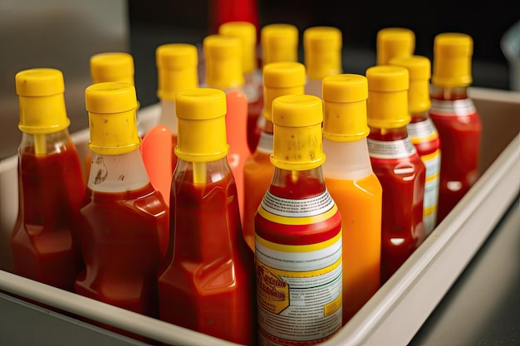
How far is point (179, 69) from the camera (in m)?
0.645
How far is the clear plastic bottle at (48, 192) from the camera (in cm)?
56.2
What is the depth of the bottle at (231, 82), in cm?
67.9
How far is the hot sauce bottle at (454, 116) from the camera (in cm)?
73.4
